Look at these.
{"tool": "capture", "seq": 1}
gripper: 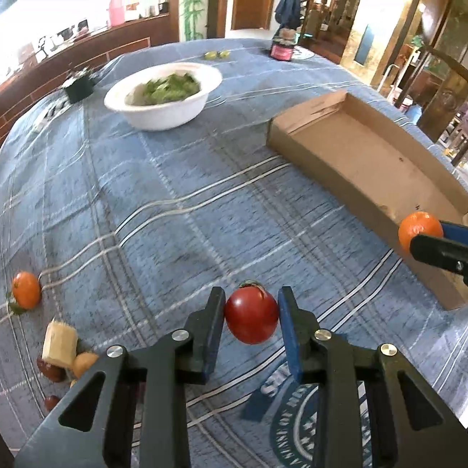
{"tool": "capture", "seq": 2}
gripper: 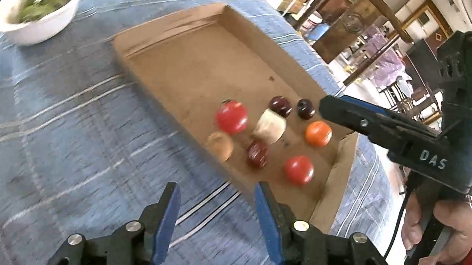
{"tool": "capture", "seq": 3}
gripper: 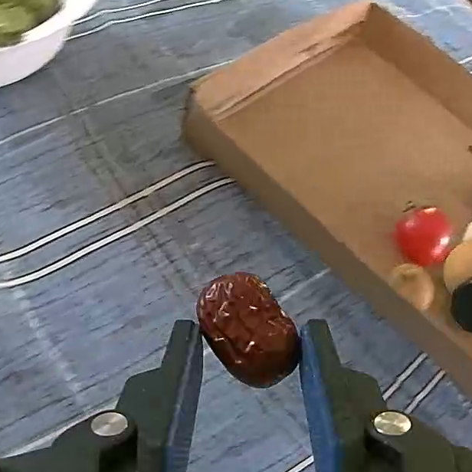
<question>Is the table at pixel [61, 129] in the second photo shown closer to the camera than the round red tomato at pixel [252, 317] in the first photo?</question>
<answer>Nope</answer>
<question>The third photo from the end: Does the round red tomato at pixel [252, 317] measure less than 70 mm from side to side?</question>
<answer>Yep</answer>
